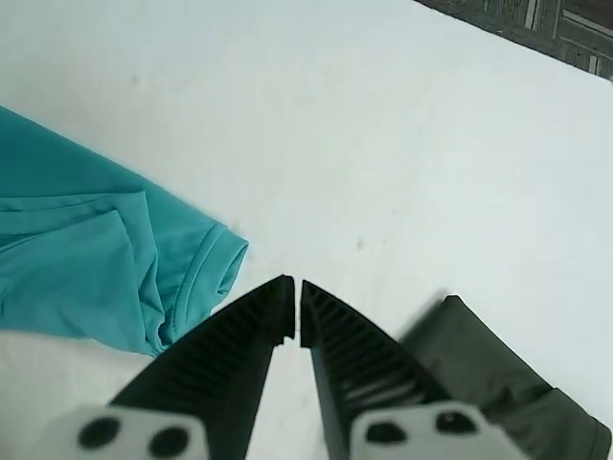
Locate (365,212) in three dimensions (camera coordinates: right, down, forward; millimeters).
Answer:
(39, -14, 340)

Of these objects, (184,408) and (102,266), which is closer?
(184,408)

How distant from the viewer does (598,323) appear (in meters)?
0.362

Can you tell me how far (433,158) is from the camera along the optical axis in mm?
358

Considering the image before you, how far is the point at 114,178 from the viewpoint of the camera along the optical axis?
299 millimetres

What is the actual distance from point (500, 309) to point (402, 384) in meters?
0.292

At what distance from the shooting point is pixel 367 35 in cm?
36.4

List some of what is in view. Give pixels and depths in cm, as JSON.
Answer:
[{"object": "teal shirt", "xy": [87, 269], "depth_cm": 28.3}, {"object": "dark olive shirt", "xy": [488, 384], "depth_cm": 32.1}]

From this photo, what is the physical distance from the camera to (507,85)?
15.03 inches

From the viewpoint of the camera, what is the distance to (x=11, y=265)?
0.911 feet

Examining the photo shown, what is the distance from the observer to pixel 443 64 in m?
0.374

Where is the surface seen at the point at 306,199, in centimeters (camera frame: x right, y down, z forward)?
(-0.7, -2.4, 33.3)

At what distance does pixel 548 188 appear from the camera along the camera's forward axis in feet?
1.225

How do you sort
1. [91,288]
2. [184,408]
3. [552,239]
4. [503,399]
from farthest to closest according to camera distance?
[552,239] → [503,399] → [91,288] → [184,408]

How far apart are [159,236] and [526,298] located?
289 mm

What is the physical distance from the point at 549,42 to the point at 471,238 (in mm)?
1224

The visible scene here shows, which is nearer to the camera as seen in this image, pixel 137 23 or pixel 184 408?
pixel 184 408

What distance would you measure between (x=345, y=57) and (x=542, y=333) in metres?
0.277
